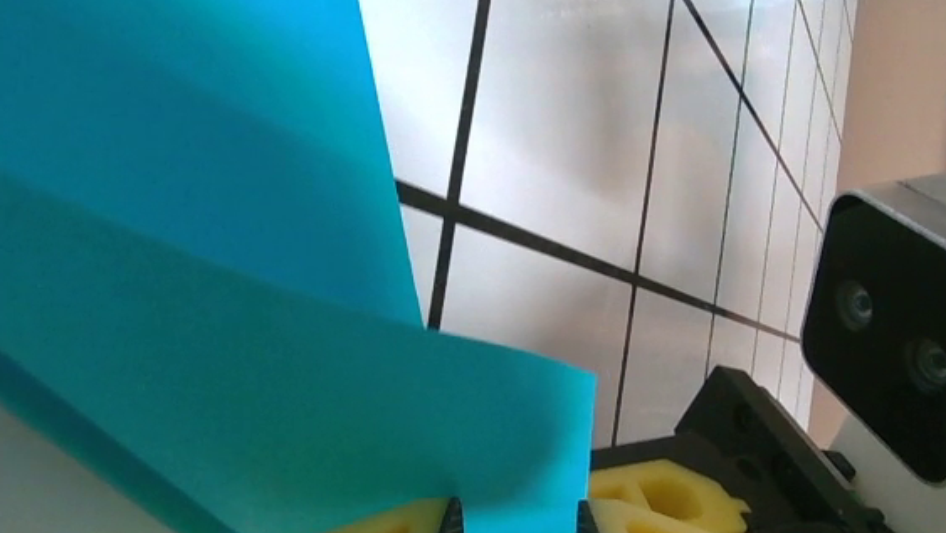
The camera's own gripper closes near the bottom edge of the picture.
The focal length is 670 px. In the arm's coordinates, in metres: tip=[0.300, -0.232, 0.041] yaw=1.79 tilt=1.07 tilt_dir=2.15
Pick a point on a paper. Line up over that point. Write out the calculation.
Paper: pixel (229, 300)
Where the gripper would land: (348, 478)
Error right in the image ≈ -0.025 m
Error up in the image ≈ 0.033 m
Image right, in the arm's axes = (cos(yaw), sin(yaw)) = (cos(1.79), sin(1.79)) = (-0.217, 0.976)
Image up, in the arm's axes = (-sin(yaw), cos(yaw)) = (-0.976, -0.217)
Move = error right × image right + error up × image up = -0.025 × (-0.217, 0.976) + 0.033 × (-0.976, -0.217) = (-0.027, -0.032) m
Target = tip + move = (0.300, -0.232) + (-0.027, -0.032) = (0.273, -0.264) m
Distance to move = √((-0.027)² + (-0.032)²) = 0.042 m
Lined up before the move (within 0.02 m)? 0.042 ≥ 0.02, so no
